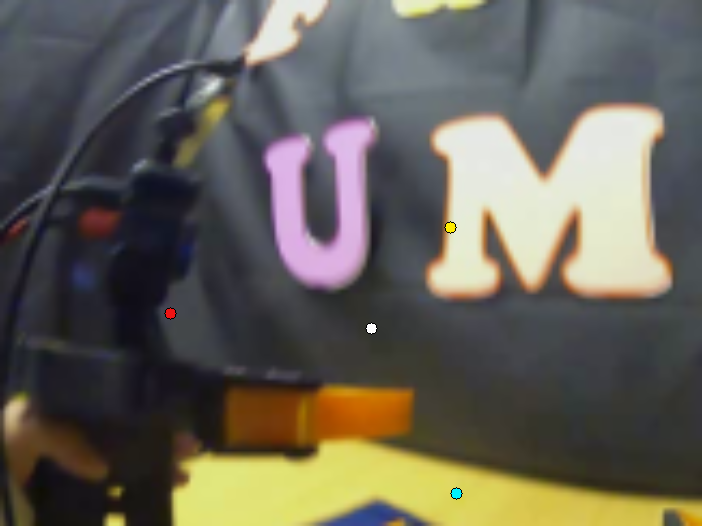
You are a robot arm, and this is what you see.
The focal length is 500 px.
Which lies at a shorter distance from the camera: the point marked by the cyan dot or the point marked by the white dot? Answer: point marked by the cyan dot
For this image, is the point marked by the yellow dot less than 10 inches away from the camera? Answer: No.
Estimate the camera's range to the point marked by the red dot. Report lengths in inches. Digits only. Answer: 58.2
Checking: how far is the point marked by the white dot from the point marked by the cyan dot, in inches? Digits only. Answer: 14.0
